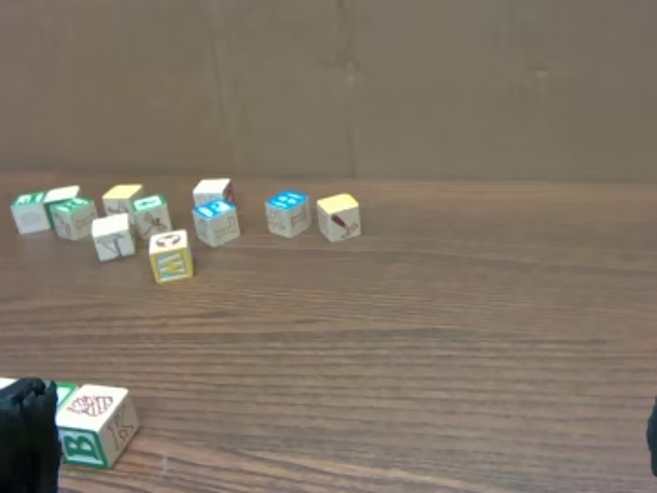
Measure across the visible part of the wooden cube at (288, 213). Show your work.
Real size ≈ 4.2 cm
Endpoints: (288, 191), (288, 237)
Apparent size = 237 − 191 = 46 px
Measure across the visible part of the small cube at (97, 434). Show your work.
Real size ≈ 4.2 cm
Endpoints: (97, 386), (97, 466)
Apparent size = 466 − 386 = 80 px
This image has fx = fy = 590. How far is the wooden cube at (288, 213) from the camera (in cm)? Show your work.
Distance = focal length × real size / apparent size = 590 × 4.2 / 46 = 53.9 cm
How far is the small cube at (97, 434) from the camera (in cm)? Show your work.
Distance = focal length × real size / apparent size = 590 × 4.2 / 80 = 31.0 cm
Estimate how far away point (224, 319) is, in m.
0.435
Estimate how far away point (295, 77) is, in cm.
63.3
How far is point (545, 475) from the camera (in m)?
0.294
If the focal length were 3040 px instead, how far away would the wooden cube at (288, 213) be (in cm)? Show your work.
Distance = focal length × real size / apparent size = 3040 × 4.2 / 46 = 277.6 cm
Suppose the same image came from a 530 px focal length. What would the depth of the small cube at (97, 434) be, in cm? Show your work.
Distance = focal length × real size / apparent size = 530 × 4.2 / 80 = 27.8 cm
